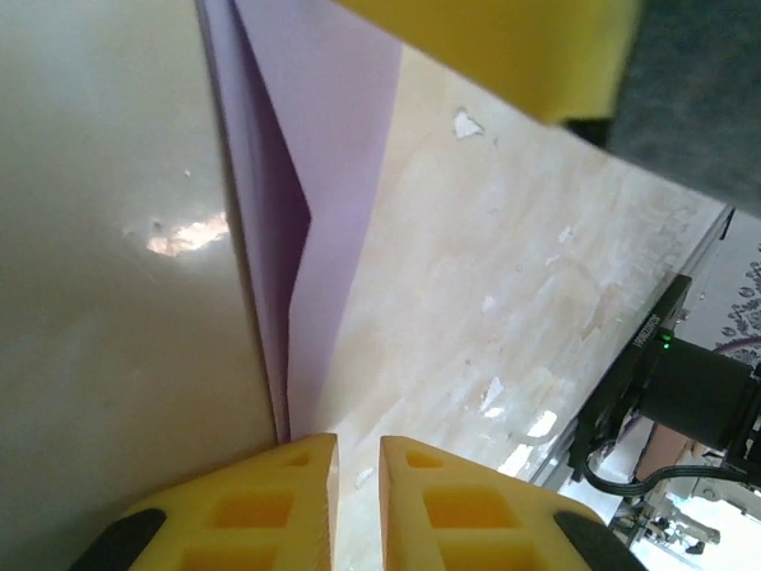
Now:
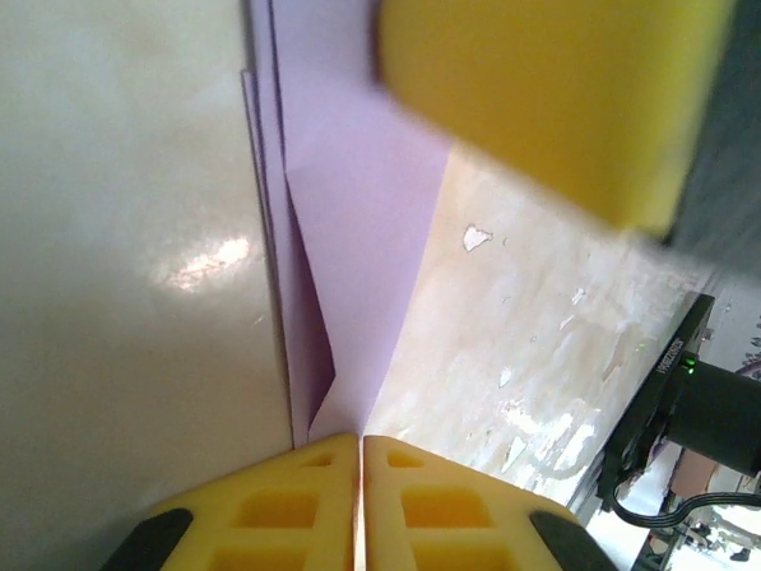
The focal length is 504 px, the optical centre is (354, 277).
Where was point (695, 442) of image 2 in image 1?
[667, 417]
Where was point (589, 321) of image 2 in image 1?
[574, 267]
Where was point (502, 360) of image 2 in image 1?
[486, 282]
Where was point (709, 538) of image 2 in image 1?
[667, 531]
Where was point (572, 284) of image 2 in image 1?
[561, 218]
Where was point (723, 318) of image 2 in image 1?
[697, 306]
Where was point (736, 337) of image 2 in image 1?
[707, 326]
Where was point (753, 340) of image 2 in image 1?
[724, 330]
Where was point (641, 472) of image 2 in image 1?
[613, 442]
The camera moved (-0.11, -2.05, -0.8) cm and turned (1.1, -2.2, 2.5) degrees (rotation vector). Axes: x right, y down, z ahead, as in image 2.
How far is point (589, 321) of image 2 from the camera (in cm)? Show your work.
Match in image 1: (574, 267)
Lens distortion: small
Without the rotation = (574, 267) rotated by (-1.1, 2.2, -2.5) degrees = (597, 266)
Shift in y = 266 − 321 = -55 px
Pixels from centre = 266 − 277 = -11 px
Depth = (focal length × move down − pixels from centre × move ahead) ÷ shift = (504 × (-2.05) − (-11) × (-0.8)) ÷ (-55) = (-1033.2 − 8.8) ÷ (-55) = -1042 ÷ (-55) = 18.9 cm
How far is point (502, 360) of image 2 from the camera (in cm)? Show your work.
Match in image 1: (486, 282)
Lens distortion: small
Without the rotation = (486, 282) rotated by (-1.1, 2.2, -2.5) degrees = (507, 286)
Shift in y = 286 − 360 = -74 px
Pixels from centre = 286 − 277 = 9 px
Depth = (focal length × move down − pixels from centre × move ahead) ÷ shift = (504 × (-2.05) − 9 × (-0.8)) ÷ (-74) = (-1033.2 − (-7.2)) ÷ (-74) = -1026 ÷ (-74) = 13.9 cm
